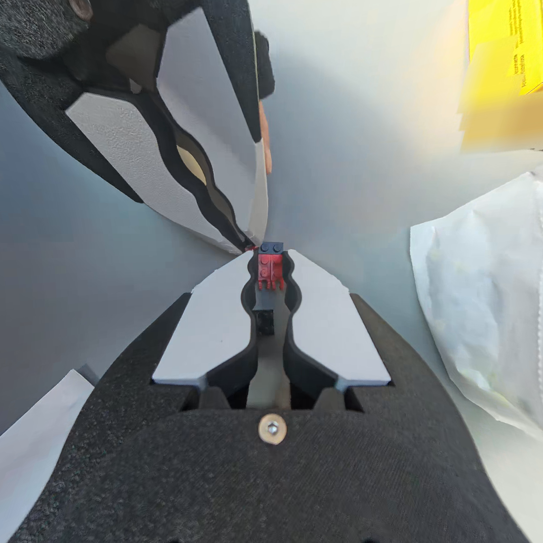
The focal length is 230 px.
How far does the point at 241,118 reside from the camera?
0.088 metres

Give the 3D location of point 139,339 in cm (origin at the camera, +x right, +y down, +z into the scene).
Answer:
(-4.3, 2.2, 7.3)

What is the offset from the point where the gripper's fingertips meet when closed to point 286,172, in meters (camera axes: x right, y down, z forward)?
(0.011, -0.060, 0.019)

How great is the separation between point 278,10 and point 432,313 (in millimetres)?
252

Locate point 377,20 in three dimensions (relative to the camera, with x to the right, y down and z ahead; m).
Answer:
(0.085, -0.200, 0.182)

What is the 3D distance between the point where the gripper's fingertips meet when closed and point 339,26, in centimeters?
19.4

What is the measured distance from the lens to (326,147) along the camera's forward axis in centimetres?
16.7

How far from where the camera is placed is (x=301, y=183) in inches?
6.39

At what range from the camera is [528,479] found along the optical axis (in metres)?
0.146

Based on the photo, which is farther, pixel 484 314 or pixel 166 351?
pixel 484 314

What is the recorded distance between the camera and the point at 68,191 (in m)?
0.150

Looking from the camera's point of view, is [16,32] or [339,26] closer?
[16,32]

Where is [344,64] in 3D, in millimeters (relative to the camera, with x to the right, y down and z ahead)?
(56, -160, 176)

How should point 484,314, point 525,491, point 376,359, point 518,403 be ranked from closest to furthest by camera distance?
point 376,359, point 518,403, point 484,314, point 525,491

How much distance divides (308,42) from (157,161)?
17.0 centimetres

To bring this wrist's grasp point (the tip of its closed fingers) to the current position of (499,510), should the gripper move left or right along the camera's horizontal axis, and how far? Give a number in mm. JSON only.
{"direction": "right", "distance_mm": 43}

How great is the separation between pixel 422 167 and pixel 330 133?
73 mm

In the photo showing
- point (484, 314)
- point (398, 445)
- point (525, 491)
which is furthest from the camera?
point (525, 491)

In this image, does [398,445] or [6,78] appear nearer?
[398,445]

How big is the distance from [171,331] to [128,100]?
0.087 m

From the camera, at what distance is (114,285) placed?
0.145 m

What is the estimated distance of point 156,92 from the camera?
3.29 inches

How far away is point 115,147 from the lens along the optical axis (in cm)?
9.5

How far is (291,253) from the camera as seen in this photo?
121 mm

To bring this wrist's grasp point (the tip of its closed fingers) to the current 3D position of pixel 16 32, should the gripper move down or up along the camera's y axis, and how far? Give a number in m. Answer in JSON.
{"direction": "up", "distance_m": 0.065}

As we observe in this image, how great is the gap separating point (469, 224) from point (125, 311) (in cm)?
20.2

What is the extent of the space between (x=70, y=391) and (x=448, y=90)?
0.336m
